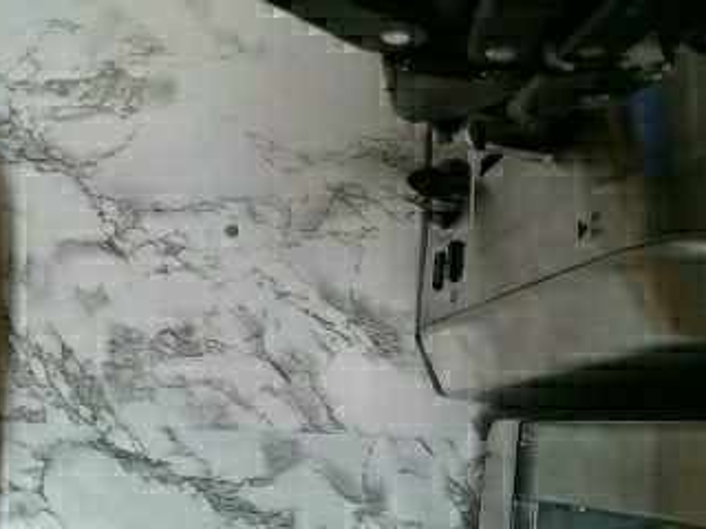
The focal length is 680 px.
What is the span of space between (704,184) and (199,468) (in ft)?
0.693

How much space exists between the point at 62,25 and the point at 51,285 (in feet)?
0.396

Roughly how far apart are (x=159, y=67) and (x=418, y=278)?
0.509ft

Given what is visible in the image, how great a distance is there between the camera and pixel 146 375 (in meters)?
0.280

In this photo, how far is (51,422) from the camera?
26.6 centimetres

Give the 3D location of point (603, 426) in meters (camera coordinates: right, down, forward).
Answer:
(0.079, 0.051, 0.217)

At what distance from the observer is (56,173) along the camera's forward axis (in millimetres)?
290

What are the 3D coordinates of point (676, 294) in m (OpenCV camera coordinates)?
(0.077, 0.007, 0.163)

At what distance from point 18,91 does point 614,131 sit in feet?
0.806

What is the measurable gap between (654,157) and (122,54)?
0.239 meters

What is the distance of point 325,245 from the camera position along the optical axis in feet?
1.025

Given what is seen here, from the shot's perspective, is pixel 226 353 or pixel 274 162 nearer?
pixel 226 353

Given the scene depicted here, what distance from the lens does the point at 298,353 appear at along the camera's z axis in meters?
0.298

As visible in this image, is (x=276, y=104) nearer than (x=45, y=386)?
No

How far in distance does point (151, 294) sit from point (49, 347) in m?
0.044

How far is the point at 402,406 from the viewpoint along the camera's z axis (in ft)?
0.996

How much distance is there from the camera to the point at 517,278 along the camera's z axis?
0.213 m

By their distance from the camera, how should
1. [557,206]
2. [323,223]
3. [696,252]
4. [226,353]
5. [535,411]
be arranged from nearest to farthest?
[696,252] < [557,206] < [535,411] < [226,353] < [323,223]

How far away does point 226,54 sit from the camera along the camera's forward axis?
0.324m

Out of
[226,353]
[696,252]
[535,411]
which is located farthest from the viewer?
[226,353]

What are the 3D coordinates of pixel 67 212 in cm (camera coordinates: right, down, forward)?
(-12.1, -2.2, 28.7)

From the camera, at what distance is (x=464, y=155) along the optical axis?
0.878ft

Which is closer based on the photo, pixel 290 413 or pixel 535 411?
pixel 535 411
